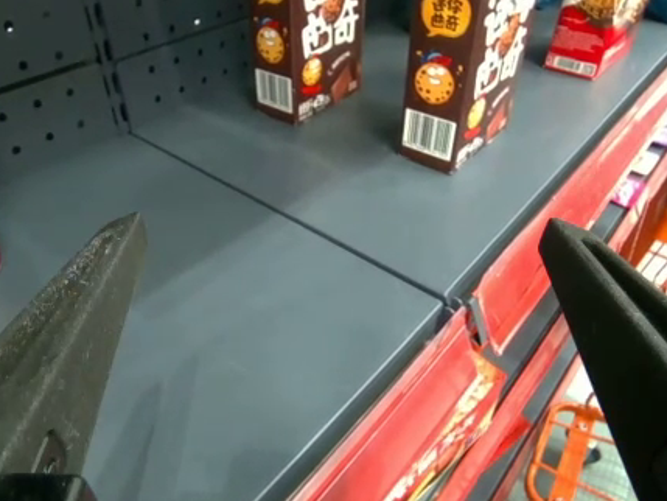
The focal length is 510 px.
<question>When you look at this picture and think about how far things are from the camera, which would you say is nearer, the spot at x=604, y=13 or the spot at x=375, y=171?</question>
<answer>spot at x=375, y=171</answer>
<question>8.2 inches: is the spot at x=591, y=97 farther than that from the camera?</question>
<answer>yes</answer>
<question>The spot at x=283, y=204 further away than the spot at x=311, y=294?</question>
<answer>yes</answer>
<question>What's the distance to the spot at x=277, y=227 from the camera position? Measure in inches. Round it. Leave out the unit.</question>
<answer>11</answer>
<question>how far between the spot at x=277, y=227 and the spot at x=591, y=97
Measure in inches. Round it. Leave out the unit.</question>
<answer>12</answer>
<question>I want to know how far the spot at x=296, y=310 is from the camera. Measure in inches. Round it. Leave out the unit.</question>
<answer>9</answer>
